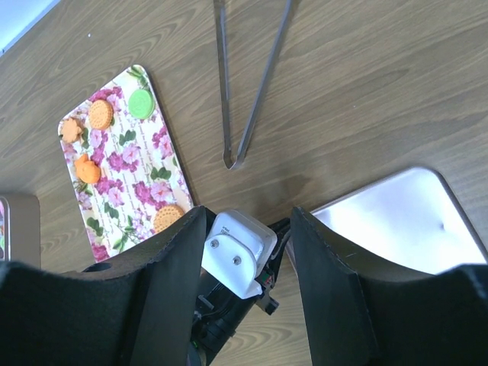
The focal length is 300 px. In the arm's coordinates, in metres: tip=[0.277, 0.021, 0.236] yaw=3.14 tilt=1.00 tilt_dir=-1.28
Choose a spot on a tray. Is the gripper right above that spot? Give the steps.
Tray: at (142, 181)
Where the gripper would land: (324, 207)
Gap right in the picture ≈ -0.269 m
Gap up in the picture ≈ 0.039 m
Picture right, in the arm's axes = (cos(yaw), sin(yaw)) = (cos(3.14), sin(3.14)) = (-1.000, 0.002)
Picture up, in the arm's axes = (-sin(yaw), cos(yaw)) = (-0.002, -1.000)
Move = gap right * picture right + gap up * picture up = -0.269 * (-1.000, 0.002) + 0.039 * (-0.002, -1.000) = (0.269, -0.040) m
Goal = tip + move = (0.277, 0.021) + (0.269, -0.040) = (0.546, -0.019) m
Length of the move = sqrt(0.269^2 + (-0.040)^2) = 0.272 m
Lined up (within 0.02 m)? 0.272 >= 0.02, so no
